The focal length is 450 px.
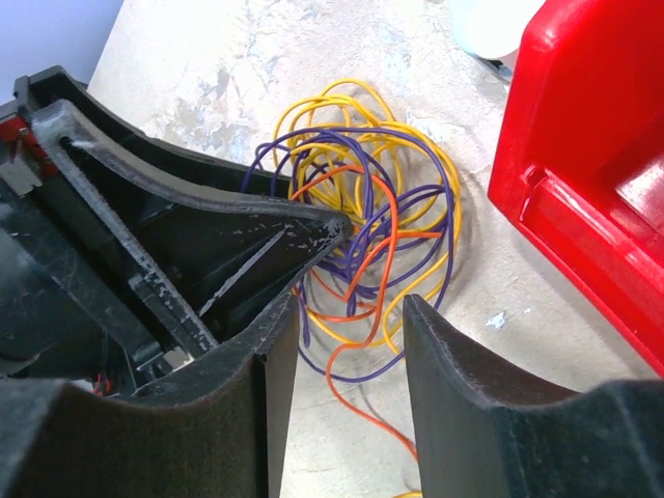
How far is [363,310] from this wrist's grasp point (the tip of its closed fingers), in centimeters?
6.9

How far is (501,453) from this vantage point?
5.1 cm

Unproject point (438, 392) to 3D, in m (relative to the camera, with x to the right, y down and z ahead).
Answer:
(0.020, 0.027, 0.082)

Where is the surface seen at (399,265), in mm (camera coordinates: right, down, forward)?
(31, 7, 203)

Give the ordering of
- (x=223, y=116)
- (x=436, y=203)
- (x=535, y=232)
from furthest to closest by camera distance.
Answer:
1. (x=223, y=116)
2. (x=436, y=203)
3. (x=535, y=232)

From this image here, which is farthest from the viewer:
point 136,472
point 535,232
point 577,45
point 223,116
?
point 223,116

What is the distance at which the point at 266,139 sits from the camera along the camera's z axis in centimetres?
27.1

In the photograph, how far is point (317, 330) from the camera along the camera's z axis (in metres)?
0.236

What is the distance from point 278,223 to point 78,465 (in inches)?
5.73

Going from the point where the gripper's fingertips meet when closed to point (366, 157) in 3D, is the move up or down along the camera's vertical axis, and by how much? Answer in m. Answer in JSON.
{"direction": "up", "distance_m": 0.055}

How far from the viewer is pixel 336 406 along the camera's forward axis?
8.92 inches

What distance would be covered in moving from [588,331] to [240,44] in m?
0.258

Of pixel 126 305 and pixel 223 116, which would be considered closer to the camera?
pixel 126 305

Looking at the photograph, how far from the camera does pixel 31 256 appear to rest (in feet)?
0.474

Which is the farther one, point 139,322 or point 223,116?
point 223,116

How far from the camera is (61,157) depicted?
0.389 ft

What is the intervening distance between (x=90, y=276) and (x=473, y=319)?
13.9cm

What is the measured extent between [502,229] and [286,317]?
98 millimetres

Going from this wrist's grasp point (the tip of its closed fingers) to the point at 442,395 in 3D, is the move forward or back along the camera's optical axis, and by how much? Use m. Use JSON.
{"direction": "back", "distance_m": 0.072}

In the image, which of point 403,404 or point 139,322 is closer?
point 139,322

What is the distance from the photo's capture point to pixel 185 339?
16.5 cm

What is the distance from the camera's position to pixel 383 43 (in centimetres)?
21.5

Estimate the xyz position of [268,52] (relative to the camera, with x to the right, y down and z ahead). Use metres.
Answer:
(-0.038, -0.117, 0.272)

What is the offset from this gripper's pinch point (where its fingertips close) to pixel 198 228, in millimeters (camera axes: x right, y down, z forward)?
(-53, -25, 13)

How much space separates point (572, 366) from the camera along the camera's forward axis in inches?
6.05

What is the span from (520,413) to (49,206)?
14.0 centimetres

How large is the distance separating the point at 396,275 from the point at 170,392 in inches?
5.73
